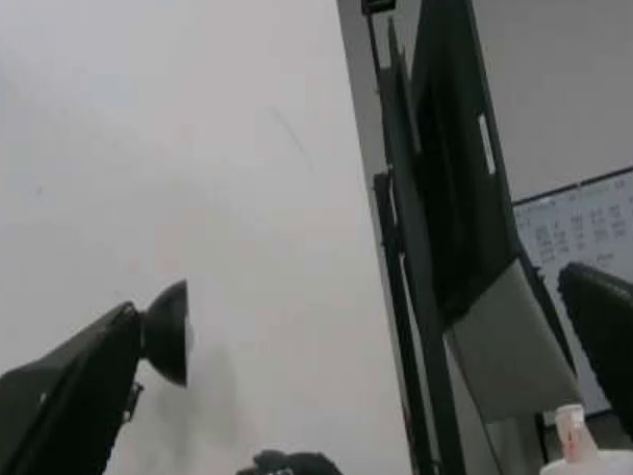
> What's the depth to the spot at <81, 235>? [inches]
Relative to the camera, the spot at <81, 235> sits at a depth of 38 in.
> Camera-to-spot at <153, 48> range? [inches]
Along the camera's viewing axis, the spot at <153, 48> is 40 in out.
> How far into the scene is the spot at <47, 8>, counting from the camera? [inches]
The estimated depth of the spot at <47, 8> from the camera is 42 in.
